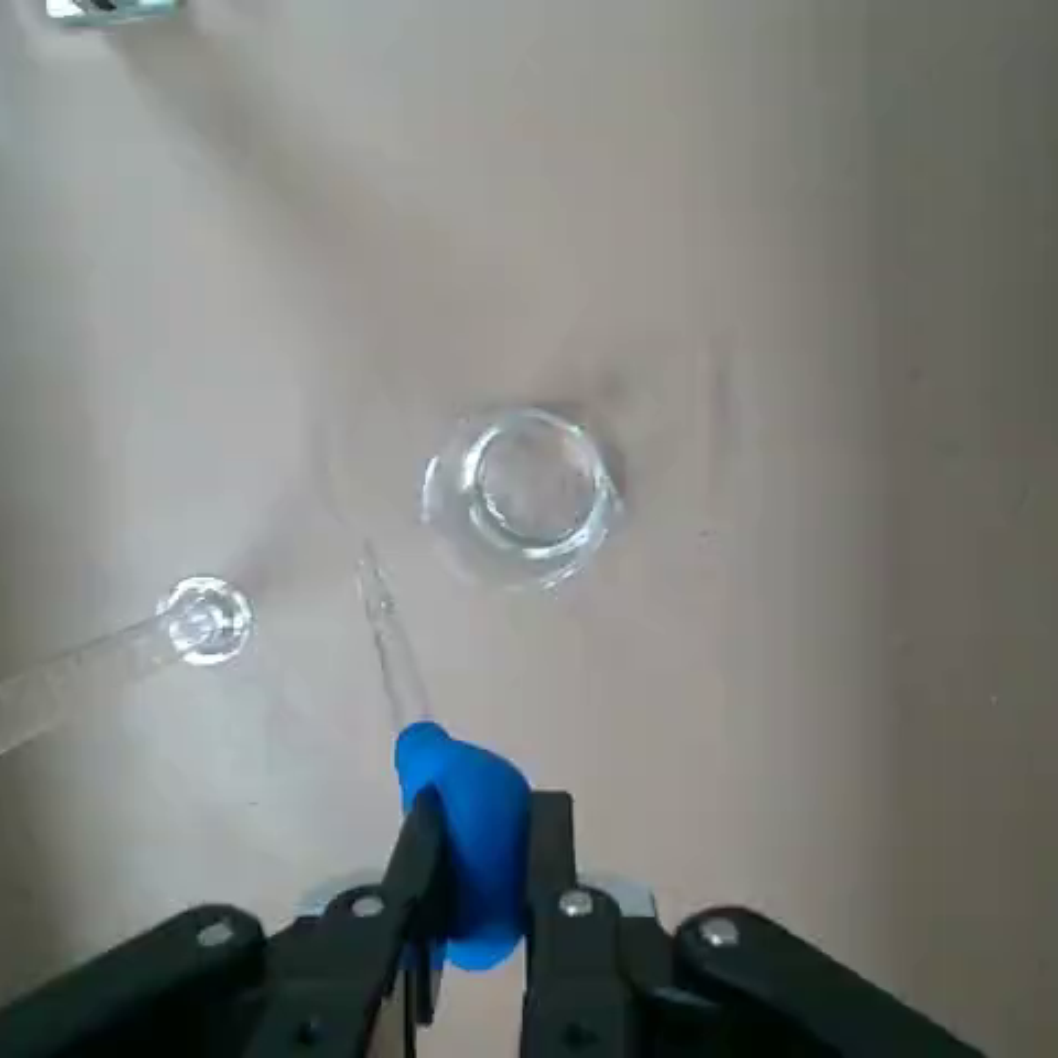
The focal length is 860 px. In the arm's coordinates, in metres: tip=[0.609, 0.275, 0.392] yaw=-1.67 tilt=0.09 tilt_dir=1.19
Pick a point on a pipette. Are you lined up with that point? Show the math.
Pipette: at (433, 737)
Where the gripper would land: (496, 831)
Error right in the image ≈ -0.013 m
Error up in the image ≈ 0.016 m
Image right, in the arm's axes = (cos(yaw), sin(yaw)) = (cos(-1.67), sin(-1.67)) = (-0.099, -0.995)
Image up, in the arm's axes = (-sin(yaw), cos(yaw)) = (0.995, -0.099)
Move = error right * image right + error up * image up = -0.013 * (-0.099, -0.995) + 0.016 * (0.995, -0.099) = (0.017, 0.011) m
Goal = tip + move = (0.609, 0.275) + (0.017, 0.011) = (0.626, 0.286) m
Length of the move = sqrt(0.017^2 + 0.011^2) = 0.02025 m
Lined up (within 0.02 m)? 0.02025 >= 0.02, so no
